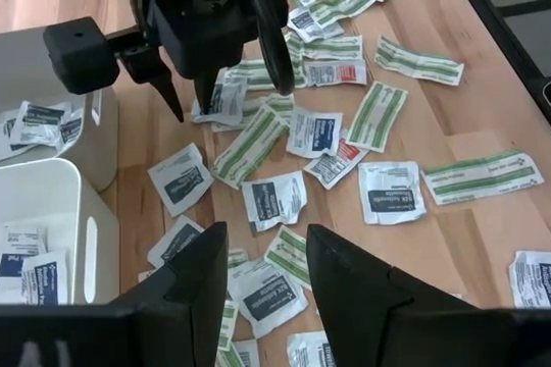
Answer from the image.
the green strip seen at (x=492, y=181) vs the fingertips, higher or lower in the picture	Higher
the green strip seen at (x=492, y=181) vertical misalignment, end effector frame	Down 0.04 meters
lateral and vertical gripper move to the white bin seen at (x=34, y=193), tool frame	Left 0.18 meters, down 0.04 meters
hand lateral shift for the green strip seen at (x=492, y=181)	Right 0.20 meters
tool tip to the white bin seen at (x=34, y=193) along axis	0.15 meters
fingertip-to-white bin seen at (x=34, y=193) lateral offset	Left 0.18 meters
